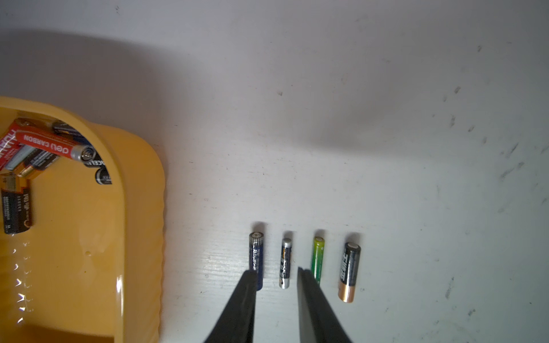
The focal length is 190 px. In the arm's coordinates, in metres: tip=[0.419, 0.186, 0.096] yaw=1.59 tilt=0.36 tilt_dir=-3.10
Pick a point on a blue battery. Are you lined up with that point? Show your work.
Blue battery: pixel (256, 236)
Spot straight below the gripper: (275, 220)
Offset right in the image ≈ -0.017 m
Offset up in the image ≈ -0.011 m
Image right, in the arm's axes = (cos(yaw), sin(yaw)) = (cos(1.59), sin(1.59)) = (-0.019, 1.000)
Image up, in the arm's axes = (-sin(yaw), cos(yaw)) = (-1.000, -0.019)
Move = offset right × image right + offset up × image up = -0.017 × (-0.019, 1.000) + (-0.011) × (-1.000, -0.019) = (0.011, -0.017) m
New position = tip + move = (0.419, 0.186) + (0.011, -0.017) = (0.430, 0.169) m
Distance to move = √(0.011² + (-0.017)²) = 0.02025 m
Lined up (within 0.02 m)? 0.02025 ≥ 0.02, so no
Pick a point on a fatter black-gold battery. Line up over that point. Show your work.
Fatter black-gold battery: pixel (351, 251)
Spot straight below the gripper: (275, 220)
Offset right in the image ≈ 0.067 m
Offset up in the image ≈ -0.022 m
Image right, in the arm's axes = (cos(yaw), sin(yaw)) = (cos(1.59), sin(1.59)) = (-0.019, 1.000)
Image up, in the arm's axes = (-sin(yaw), cos(yaw)) = (-1.000, -0.019)
Move = offset right × image right + offset up × image up = 0.067 × (-0.019, 1.000) + (-0.022) × (-1.000, -0.019) = (0.021, 0.067) m
New position = tip + move = (0.419, 0.186) + (0.021, 0.067) = (0.440, 0.253) m
Distance to move = √(0.021² + 0.067²) = 0.070 m
Lined up to begin with (within 0.02 m)? 0.070 ≥ 0.02, so no
